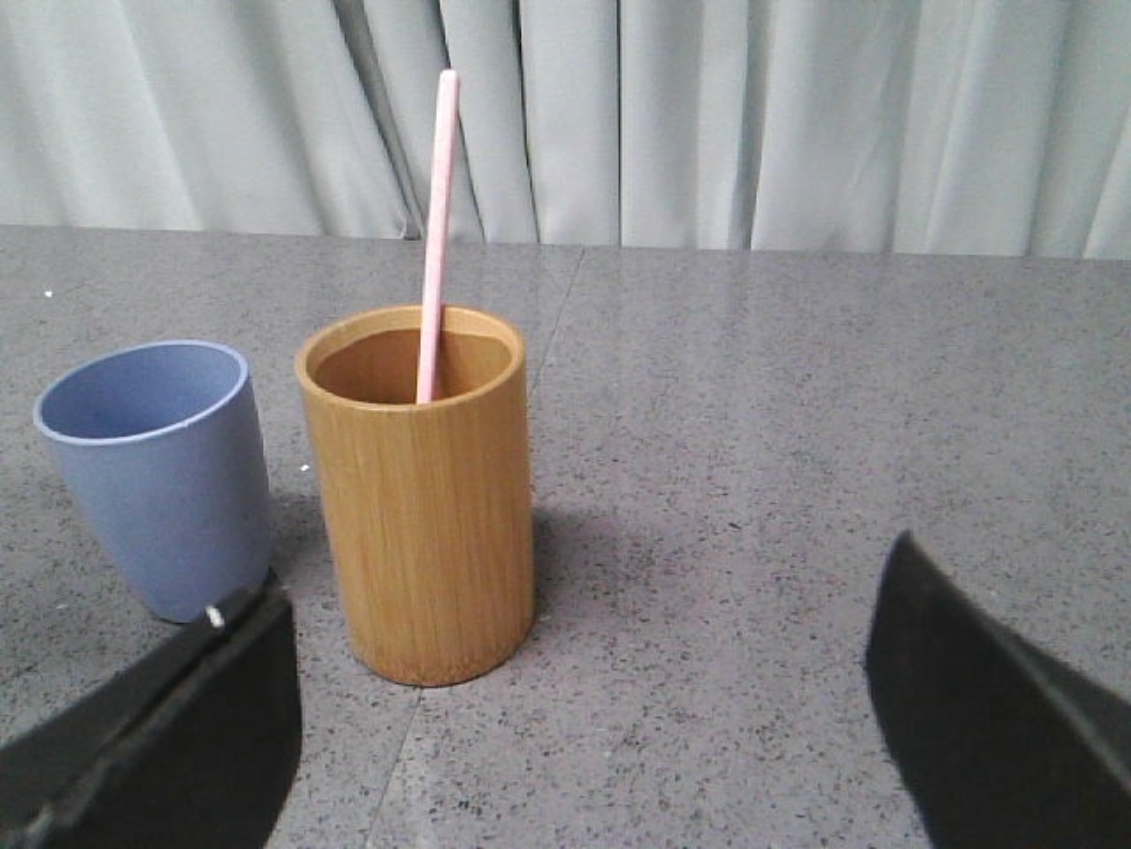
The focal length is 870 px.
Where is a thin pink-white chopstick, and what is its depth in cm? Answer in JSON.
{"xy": [449, 80], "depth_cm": 33.3}
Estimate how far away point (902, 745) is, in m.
0.11
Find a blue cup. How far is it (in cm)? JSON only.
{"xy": [138, 398], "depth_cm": 37.5}
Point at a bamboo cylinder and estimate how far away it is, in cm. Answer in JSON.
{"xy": [426, 481], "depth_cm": 29.3}
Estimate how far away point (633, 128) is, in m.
0.69
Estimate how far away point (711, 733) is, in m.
0.33
